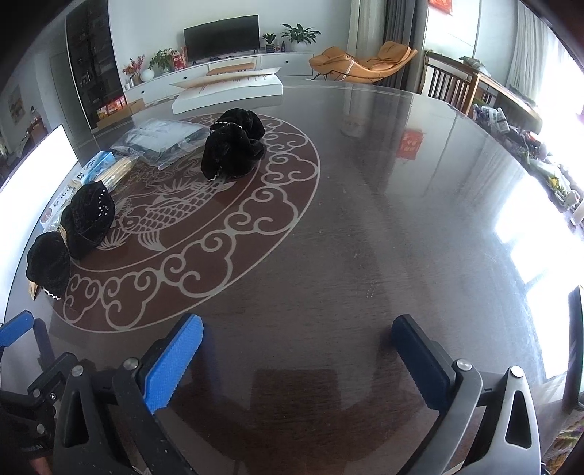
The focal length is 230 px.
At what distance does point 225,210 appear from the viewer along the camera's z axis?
6.58 inches

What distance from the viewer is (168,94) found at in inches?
78.30

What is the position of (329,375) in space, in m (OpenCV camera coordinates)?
(0.018, 0.064, 0.102)

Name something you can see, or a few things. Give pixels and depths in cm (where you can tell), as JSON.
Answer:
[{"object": "dark round table", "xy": [365, 219], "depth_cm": 16.2}, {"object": "television", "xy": [221, 33]}]

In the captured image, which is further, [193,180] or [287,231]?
[193,180]

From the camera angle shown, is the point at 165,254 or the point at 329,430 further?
the point at 165,254

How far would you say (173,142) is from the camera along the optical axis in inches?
8.65

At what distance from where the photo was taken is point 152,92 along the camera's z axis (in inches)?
74.58

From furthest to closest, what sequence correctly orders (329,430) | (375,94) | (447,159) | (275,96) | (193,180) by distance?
(375,94), (275,96), (447,159), (193,180), (329,430)

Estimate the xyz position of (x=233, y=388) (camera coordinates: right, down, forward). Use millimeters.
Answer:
(-32, 71, 97)

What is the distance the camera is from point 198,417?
0.281 feet

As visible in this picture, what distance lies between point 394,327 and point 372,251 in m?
0.055

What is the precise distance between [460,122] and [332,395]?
1.890 feet

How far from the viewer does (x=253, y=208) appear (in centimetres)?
16.8

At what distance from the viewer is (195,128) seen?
0.785 ft

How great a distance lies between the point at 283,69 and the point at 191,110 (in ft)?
8.284

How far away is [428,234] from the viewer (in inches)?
6.09

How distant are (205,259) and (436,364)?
5.60 inches
